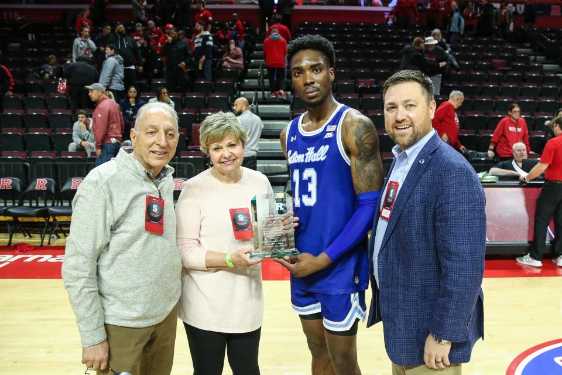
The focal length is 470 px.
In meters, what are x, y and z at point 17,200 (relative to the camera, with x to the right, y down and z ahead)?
(-3.97, 0.20, 7.04)

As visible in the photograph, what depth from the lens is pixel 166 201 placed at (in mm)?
2070

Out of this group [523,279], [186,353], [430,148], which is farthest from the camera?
[523,279]

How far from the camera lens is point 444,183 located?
169 cm

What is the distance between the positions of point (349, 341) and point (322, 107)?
115 centimetres

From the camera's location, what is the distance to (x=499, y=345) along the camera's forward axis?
11.9ft

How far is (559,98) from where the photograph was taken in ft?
35.9

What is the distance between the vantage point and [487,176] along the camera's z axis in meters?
5.96

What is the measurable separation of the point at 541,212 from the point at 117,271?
5.21 m

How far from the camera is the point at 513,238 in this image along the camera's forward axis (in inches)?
226

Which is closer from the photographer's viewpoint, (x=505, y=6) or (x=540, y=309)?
(x=540, y=309)

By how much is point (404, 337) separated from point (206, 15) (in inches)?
472

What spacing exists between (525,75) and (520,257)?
26.2 feet

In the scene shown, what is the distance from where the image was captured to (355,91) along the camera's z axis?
10492 millimetres

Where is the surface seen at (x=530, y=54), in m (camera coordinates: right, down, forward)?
(8.15, -4.35, 15.23)

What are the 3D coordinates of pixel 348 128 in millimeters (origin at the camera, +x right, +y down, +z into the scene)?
(317, -278, 2186)

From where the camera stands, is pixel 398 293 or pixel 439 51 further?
pixel 439 51

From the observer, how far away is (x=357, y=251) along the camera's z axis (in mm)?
2281

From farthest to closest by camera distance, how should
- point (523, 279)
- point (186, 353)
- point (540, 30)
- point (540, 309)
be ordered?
point (540, 30) → point (523, 279) → point (540, 309) → point (186, 353)

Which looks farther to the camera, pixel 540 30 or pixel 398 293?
pixel 540 30

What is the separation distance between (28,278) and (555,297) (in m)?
5.58

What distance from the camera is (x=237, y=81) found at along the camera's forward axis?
1128cm

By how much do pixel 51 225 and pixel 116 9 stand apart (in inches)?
500
